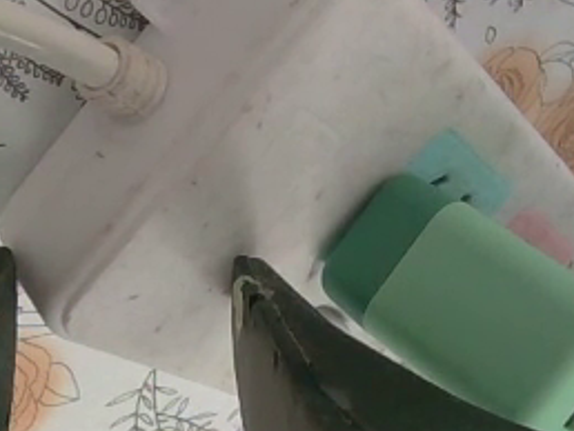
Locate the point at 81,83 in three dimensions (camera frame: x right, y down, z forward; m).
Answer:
(-0.031, -0.020, 0.130)

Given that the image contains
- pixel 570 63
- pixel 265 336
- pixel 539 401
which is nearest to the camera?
pixel 265 336

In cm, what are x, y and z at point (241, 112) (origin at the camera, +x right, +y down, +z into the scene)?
(-0.7, -1.5, 12.8)

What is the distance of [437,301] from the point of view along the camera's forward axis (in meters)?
0.140

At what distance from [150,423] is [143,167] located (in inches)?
4.27

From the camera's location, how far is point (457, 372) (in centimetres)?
13.7

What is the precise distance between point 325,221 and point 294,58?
0.114 ft

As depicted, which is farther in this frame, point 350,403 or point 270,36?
point 270,36

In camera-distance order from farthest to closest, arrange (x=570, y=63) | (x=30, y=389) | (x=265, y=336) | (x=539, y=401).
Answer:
(x=570, y=63)
(x=30, y=389)
(x=539, y=401)
(x=265, y=336)

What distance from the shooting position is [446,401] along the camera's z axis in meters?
0.087

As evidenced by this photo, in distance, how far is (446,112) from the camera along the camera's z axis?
0.153 metres

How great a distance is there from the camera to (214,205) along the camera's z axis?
0.136m

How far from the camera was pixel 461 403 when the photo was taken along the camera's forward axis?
0.286 feet

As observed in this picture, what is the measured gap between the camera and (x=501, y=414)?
0.132 metres

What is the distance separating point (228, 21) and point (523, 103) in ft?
0.385

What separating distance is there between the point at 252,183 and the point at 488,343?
0.041m

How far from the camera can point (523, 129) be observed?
169 mm

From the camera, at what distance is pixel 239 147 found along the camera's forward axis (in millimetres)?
132

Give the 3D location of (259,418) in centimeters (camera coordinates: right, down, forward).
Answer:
(-0.4, 2.6, 11.5)

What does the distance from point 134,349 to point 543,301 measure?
6.4cm

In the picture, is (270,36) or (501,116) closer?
(270,36)

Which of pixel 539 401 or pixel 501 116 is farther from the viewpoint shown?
pixel 501 116

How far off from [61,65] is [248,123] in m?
0.029
